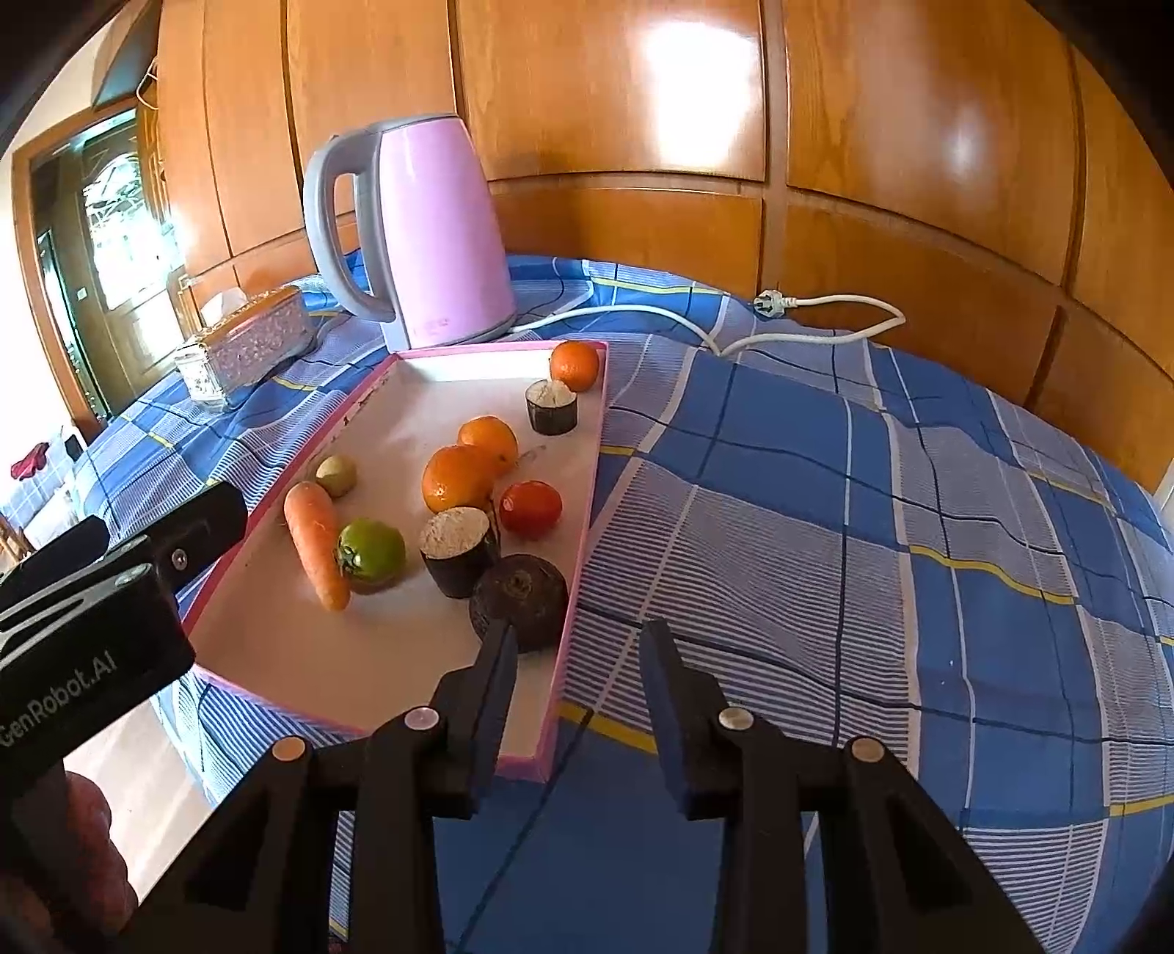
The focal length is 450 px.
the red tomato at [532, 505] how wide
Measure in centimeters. It measures about 3.0 centimeters.
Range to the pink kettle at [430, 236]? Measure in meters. It's roughly 0.323 meters from the lens.
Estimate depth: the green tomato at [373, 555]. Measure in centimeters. Estimated at 18.9 centimeters.
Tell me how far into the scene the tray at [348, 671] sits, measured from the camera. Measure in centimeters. Close to 17.1 centimeters.
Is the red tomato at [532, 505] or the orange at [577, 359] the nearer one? The red tomato is closer to the camera.
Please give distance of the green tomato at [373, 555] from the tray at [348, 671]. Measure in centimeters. Approximately 5.4 centimeters.
